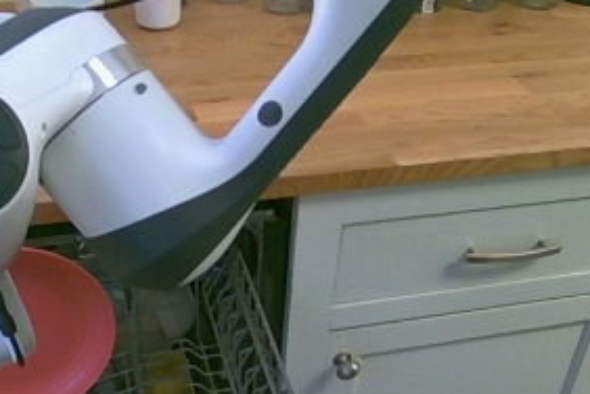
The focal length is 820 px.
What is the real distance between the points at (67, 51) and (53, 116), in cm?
4.5
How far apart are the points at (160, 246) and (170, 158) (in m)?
0.05
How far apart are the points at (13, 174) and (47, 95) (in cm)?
5.3
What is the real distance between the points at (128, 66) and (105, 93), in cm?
2.5
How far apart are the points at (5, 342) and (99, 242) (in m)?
0.13
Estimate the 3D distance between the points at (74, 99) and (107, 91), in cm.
2.3
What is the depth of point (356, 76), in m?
0.44
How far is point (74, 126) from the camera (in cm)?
46.0
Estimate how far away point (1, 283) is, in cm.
57.4
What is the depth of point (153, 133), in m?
0.47
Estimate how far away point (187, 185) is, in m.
0.47
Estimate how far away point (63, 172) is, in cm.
47.1
